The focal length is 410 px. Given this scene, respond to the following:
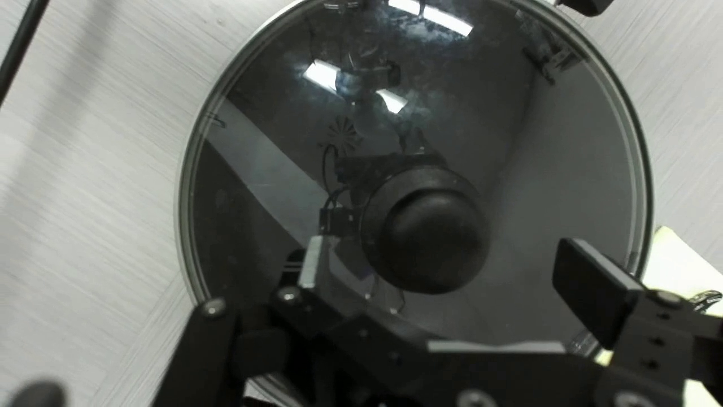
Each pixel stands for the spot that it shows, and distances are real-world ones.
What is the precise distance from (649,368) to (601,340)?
0.171ft

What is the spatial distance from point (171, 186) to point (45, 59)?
124 millimetres

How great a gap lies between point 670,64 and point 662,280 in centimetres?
16.9

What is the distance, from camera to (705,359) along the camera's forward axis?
113 millimetres

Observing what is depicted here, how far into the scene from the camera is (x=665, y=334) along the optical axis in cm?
9.4

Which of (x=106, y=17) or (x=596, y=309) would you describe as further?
(x=106, y=17)

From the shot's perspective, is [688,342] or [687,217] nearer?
[688,342]

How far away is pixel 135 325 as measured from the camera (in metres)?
0.332

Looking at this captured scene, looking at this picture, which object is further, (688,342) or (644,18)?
(644,18)

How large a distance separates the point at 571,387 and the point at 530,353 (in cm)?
1.2

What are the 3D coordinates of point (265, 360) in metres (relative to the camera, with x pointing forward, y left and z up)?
(0.112, 0.026, -0.042)

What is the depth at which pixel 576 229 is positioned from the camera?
190 mm

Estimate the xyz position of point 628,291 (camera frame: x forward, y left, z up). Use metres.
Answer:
(0.122, -0.078, -0.025)

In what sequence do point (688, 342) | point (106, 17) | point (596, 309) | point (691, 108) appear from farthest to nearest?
point (691, 108), point (106, 17), point (596, 309), point (688, 342)

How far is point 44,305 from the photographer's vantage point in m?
0.326

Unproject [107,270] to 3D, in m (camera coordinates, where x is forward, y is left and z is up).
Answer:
(0.324, 0.199, -0.051)

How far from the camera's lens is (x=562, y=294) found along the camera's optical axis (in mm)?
155

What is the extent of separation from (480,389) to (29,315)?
380mm

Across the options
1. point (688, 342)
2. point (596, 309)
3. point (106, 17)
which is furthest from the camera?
point (106, 17)

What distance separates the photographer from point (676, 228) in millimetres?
333

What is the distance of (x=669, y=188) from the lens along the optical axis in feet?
1.082

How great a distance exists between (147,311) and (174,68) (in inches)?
7.46

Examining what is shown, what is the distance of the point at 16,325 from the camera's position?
1.072 ft
